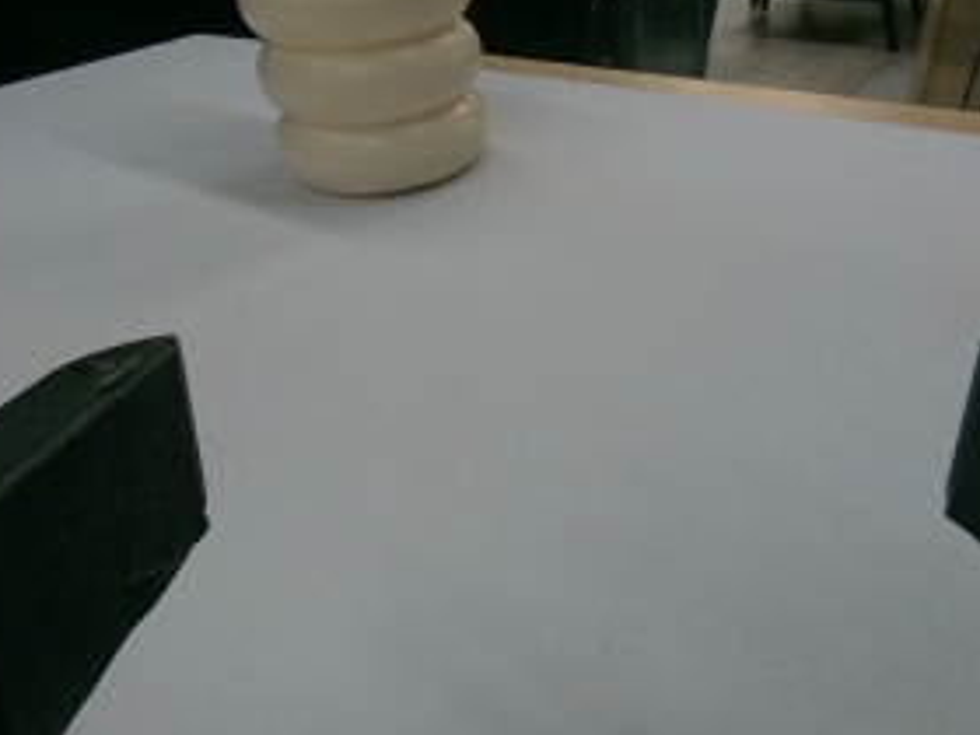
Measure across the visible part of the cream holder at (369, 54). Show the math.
Real span ≈ 9.6 cm
Opposite edges: (262, 78), (479, 65)
Span in the image = sqrt((479 - 262)^2 + (78 - 65)^2) = 217 px
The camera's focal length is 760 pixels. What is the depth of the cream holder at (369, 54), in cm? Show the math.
Distance = focal length * real span / span in the image = 760 * 9.6 / 217 = 33.6 cm
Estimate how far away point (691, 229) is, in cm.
30.7
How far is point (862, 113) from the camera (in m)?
0.435
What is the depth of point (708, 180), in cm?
34.4
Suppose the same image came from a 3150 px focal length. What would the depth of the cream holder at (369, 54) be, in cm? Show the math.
Distance = focal length * real span / span in the image = 3150 * 9.6 / 217 = 139.4 cm
